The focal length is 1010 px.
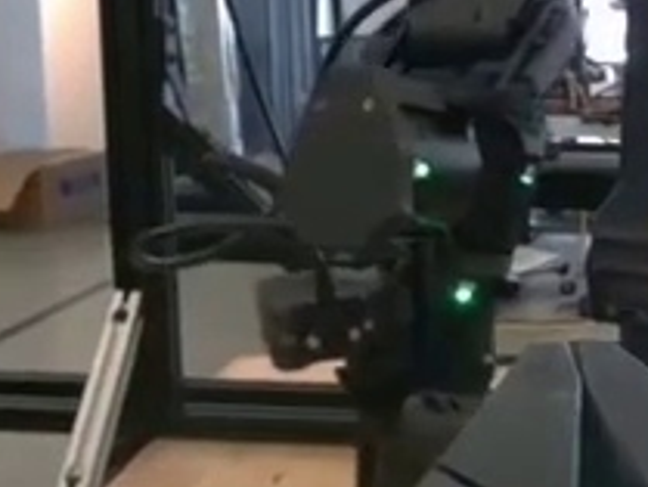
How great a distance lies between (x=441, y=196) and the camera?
0.416 m

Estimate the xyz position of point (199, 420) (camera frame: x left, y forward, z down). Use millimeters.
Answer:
(84, 744, 125)

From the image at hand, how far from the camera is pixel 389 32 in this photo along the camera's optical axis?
1.557 feet

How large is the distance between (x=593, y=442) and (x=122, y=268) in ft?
2.179

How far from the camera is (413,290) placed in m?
0.451

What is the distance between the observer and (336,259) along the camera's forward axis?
1.368ft

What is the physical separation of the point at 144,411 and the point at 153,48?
9.91 inches

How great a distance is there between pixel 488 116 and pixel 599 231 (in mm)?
244

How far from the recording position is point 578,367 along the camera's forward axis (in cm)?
9.5

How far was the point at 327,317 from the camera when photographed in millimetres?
447

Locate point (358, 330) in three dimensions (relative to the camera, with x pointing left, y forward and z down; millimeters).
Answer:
(-17, 452, 38)

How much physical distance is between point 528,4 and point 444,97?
6.0cm

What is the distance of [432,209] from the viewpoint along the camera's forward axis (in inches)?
16.24

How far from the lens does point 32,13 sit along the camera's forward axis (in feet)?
18.434

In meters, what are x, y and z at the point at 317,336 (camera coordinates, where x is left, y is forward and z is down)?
(0.001, 0.448, 0.040)

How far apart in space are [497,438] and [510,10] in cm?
38.7

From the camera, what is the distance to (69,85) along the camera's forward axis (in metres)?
5.742

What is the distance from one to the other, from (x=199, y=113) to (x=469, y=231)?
32.1cm
